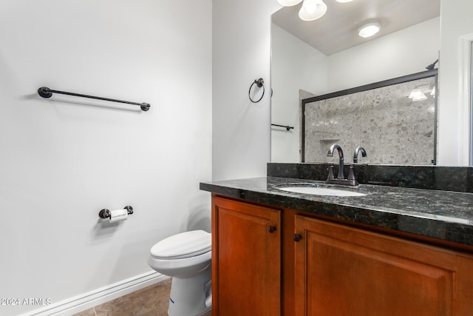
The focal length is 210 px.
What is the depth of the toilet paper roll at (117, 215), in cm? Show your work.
Opposite edges: (109, 219), (128, 215)
Physical size: about 13.0 cm
Size in the image = sqrt((128 - 109)^2 + (219 - 215)^2) = 19 px
Distance from the camera = focal length * physical size / size in the image = 210 * 13.0 / 19 = 143.7 cm
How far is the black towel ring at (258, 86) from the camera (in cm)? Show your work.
Opposite edges: (256, 78), (256, 103)
Physical size: about 18.3 cm
Size in the image = 103 - 78 = 25 px
Distance from the camera = focal length * physical size / size in the image = 210 * 18.3 / 25 = 153.7 cm
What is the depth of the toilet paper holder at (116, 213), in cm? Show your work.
Opposite edges: (98, 215), (133, 211)
Physical size: about 23.5 cm
Size in the image = sqrt((133 - 98)^2 + (215 - 211)^2) = 35 px
Distance from the camera = focal length * physical size / size in the image = 210 * 23.5 / 35 = 141.0 cm
